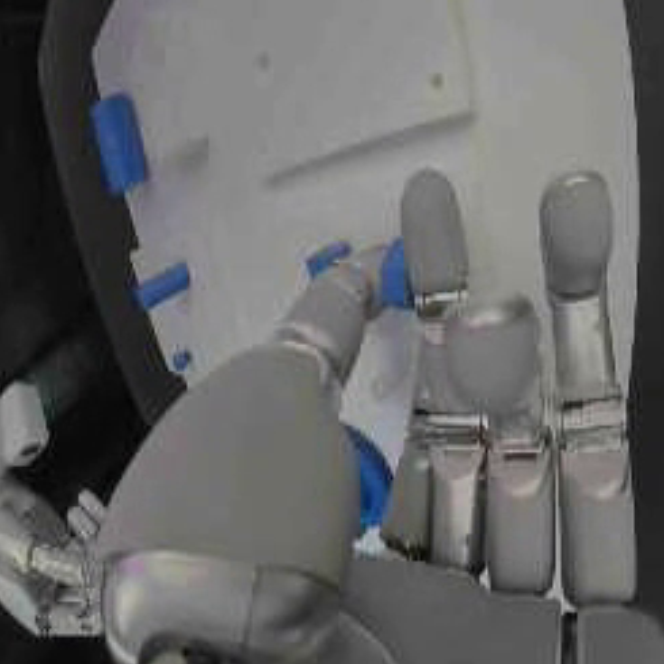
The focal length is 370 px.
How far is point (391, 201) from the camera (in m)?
0.138
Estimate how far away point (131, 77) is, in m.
0.215
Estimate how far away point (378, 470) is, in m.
0.193
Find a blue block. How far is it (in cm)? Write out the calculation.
Location: (117, 139)
Opposite edges: (108, 95), (129, 188)
Span in pixels = √((129 − 108)² + (188 − 95)²) = 95 px
Actual span ≈ 6.0 cm
Depth = focal length × actual span / span in pixels = 370 × 6.0 / 95 = 23.4 cm
